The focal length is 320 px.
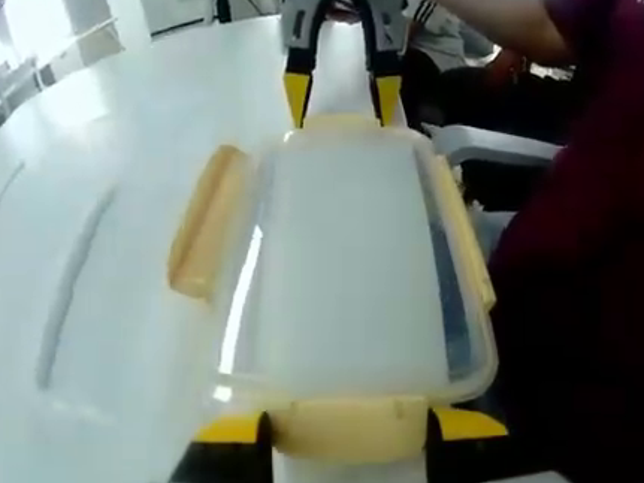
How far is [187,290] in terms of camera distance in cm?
13.3

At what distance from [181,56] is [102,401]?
54.1 cm

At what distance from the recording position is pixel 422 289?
0.143m

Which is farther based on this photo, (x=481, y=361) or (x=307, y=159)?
(x=307, y=159)

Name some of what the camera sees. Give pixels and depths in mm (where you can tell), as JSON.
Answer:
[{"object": "dark red shirt", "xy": [637, 208]}, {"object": "side latch", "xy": [465, 244], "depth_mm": 153}, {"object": "white table", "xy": [54, 328]}, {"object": "clear storage box", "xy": [347, 277]}]

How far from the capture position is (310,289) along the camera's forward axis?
14.9 cm

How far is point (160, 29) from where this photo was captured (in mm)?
3505

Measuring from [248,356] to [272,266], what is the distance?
0.154 ft

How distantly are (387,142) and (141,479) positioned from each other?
10.58 inches

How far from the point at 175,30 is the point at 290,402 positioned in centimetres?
517.6

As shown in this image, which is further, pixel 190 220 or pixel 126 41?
pixel 126 41

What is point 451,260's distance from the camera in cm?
15.1

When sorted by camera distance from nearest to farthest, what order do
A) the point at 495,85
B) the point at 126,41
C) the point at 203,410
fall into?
the point at 203,410, the point at 495,85, the point at 126,41

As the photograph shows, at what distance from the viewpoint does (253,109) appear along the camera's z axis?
29.0 cm

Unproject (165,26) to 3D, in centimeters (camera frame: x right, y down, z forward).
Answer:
(-241.4, -329.3, 349.4)

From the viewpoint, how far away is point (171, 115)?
12.06 inches

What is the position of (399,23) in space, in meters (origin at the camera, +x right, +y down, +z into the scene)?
(0.058, -0.176, 0.202)

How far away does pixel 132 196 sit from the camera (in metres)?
0.230
